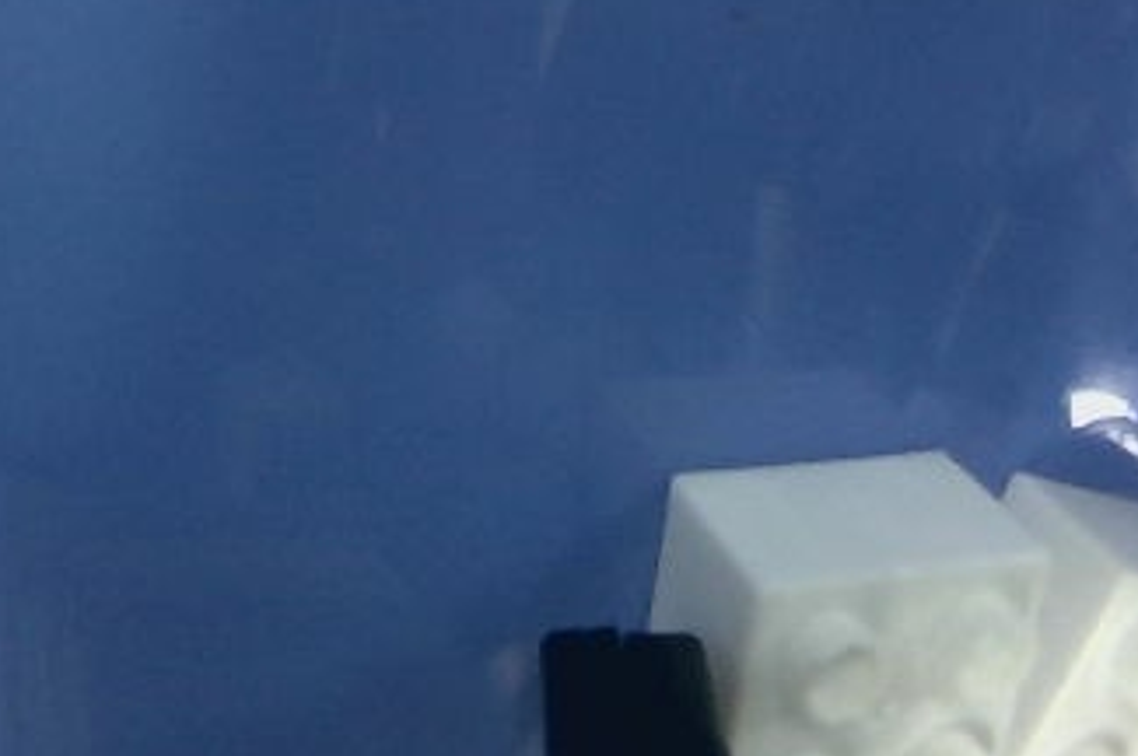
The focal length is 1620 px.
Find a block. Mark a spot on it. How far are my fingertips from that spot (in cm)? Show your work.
Where the fingertips would meet: pixel (617, 733), depth ≈ 16.0 cm
Block: pixel (859, 600), depth ≈ 14.8 cm
Forward = object depth − fingertip depth = 14.8 − 16.0 = -1.2 cm
Right of the fingertips ≈ 2.1 cm
Down from the fingertips ≈ -1.7 cm
Distance = √(forward² + right² + down²) = √((-1.2)² + 2.1² + (-1.7)²) = 3.0 cm
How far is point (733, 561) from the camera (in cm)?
14.9
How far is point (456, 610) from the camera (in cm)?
15.7
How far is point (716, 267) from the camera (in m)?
0.153
